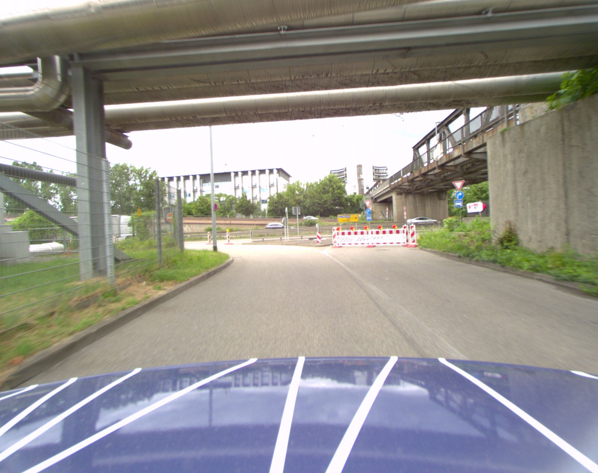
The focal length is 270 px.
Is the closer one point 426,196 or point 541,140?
point 541,140

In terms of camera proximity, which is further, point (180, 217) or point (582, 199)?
point (180, 217)

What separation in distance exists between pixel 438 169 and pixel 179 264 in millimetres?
23152

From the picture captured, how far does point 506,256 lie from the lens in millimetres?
8714

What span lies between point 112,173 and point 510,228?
36.5ft

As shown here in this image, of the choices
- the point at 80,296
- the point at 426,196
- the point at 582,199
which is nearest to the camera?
the point at 80,296

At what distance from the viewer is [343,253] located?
1599 cm

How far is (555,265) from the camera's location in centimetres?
596

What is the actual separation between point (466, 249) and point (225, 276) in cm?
912

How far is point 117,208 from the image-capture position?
221 inches

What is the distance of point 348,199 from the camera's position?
71.1 meters

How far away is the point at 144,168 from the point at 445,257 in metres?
81.3

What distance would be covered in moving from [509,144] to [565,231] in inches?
128

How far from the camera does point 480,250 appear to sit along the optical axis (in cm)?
1040

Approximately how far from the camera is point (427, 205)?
43.7 metres

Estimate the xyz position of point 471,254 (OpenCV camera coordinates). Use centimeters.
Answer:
(626, 64, 992)

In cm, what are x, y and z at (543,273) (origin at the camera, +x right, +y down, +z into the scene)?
(567, 84, 634)

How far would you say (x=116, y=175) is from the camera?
566 centimetres

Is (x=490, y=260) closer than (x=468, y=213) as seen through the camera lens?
Yes

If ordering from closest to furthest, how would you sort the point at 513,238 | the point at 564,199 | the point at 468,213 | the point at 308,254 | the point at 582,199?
the point at 582,199 < the point at 564,199 < the point at 513,238 < the point at 308,254 < the point at 468,213

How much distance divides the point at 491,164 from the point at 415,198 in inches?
1433

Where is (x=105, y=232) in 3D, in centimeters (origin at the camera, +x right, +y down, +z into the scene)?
(-442, -10, 629)

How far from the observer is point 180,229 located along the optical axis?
33.3 feet
